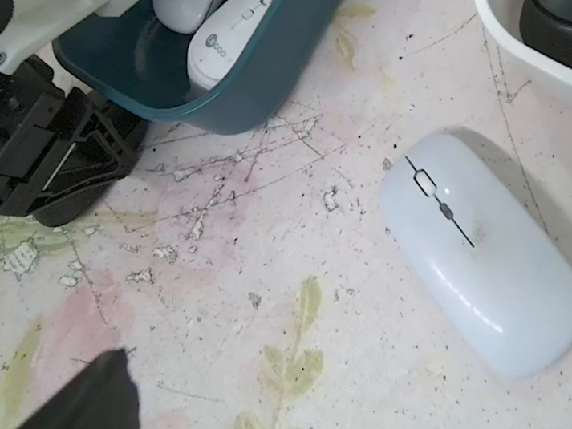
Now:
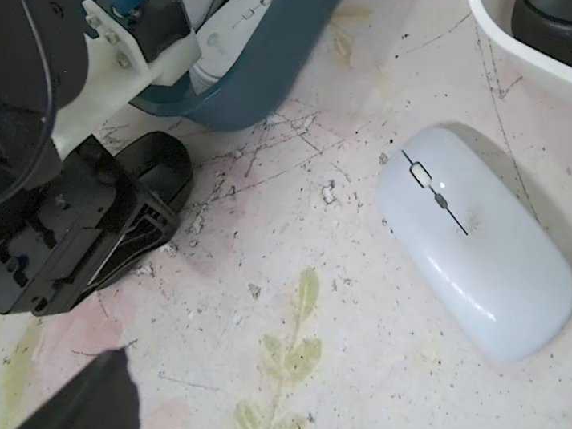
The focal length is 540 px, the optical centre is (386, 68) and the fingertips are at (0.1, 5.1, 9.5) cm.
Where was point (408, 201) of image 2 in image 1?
[412, 210]
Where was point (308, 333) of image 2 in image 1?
[309, 345]
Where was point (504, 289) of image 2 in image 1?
[512, 301]
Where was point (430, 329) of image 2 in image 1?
[434, 342]
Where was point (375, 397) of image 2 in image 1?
[378, 412]
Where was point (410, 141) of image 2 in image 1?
[414, 147]
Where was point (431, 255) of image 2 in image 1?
[436, 265]
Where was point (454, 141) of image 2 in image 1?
[459, 147]
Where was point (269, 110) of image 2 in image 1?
[270, 112]
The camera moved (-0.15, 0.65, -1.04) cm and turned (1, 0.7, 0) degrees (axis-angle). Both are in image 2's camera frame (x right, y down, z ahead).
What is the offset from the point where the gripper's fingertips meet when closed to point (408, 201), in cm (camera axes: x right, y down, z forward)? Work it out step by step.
Match in image 1: (412, 210)
Lens distortion: small
Without the rotation = (412, 210) rotated by (-1, -0.7, 0) degrees = (405, 220)
Disparity in y = 220 − 201 = 19 px
Pixels from centre = 220 − 68 = 152 px
Depth = (focal length × move down − pixels from centre × move ahead) / disparity = (540 × 0.65 − 152 × (-1.04)) / 19 = (351 − (-158.08)) / 19 = 509.08 / 19 = 26.8 cm
Right of the camera ≈ 1.1 cm
Down from the camera ≈ 6.2 cm
From the fingertips = (right, down, depth) − fingertips = (1.1, 6.2, 26.8) − (0.1, 5.1, 9.5) = (1.0, 1.1, 17.3) cm
Between the fingers? no
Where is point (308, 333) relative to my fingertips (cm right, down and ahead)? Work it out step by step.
Match in image 1: (309, 345)
Lens distortion: small, but non-square pixels can throw off triangulation
Depth by eye ≈ 28.4 cm
Right of the camera ≈ -4.1 cm
Down from the camera ≈ 13.1 cm
From the fingertips = (right, down, depth) − fingertips = (-4.1, 13.1, 28.4) − (0.1, 5.1, 9.5) = (-4.2, 8.0, 18.9) cm
Between the fingers? no
